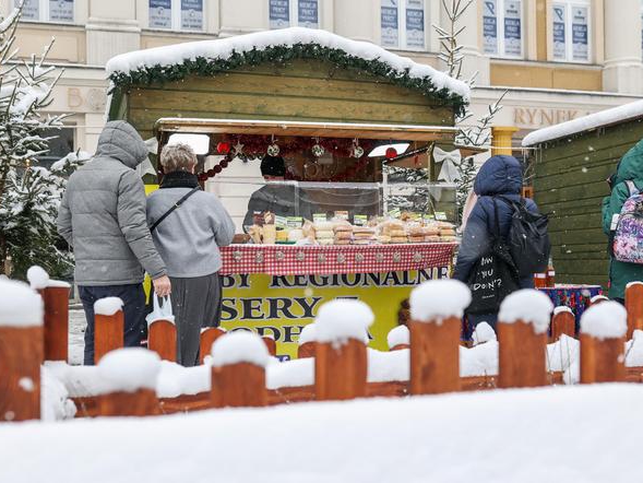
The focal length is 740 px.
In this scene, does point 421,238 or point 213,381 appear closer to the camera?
point 213,381

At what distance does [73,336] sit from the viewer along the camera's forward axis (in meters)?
9.95

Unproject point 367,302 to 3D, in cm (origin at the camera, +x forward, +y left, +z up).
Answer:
(657, -41, -54)

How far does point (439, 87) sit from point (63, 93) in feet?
32.7

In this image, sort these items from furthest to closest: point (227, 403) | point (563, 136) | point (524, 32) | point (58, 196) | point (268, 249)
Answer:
point (524, 32), point (563, 136), point (58, 196), point (268, 249), point (227, 403)

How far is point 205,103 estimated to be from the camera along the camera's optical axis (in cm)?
767

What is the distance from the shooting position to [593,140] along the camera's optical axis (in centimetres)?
995

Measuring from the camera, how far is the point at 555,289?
24.3ft

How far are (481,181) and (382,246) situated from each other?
5.88 feet

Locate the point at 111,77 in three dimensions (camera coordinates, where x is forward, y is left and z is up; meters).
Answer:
(7.10, 2.00, 1.57)

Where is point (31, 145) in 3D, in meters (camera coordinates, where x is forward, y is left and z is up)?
(7.83, 3.05, 1.00)

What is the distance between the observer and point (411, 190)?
7.10 m

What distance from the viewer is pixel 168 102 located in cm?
749

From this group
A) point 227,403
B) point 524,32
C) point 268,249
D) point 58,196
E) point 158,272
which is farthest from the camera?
point 524,32

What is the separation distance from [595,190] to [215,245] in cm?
699

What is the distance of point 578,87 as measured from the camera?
19320 millimetres

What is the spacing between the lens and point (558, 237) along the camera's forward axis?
11.1 metres

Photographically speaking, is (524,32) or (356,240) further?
(524,32)

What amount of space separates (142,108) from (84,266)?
3490 millimetres

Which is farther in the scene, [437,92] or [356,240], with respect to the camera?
[437,92]

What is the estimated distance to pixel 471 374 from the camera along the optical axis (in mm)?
1895

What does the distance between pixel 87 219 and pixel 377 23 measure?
14713 mm

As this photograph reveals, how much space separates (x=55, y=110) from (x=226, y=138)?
26.6ft
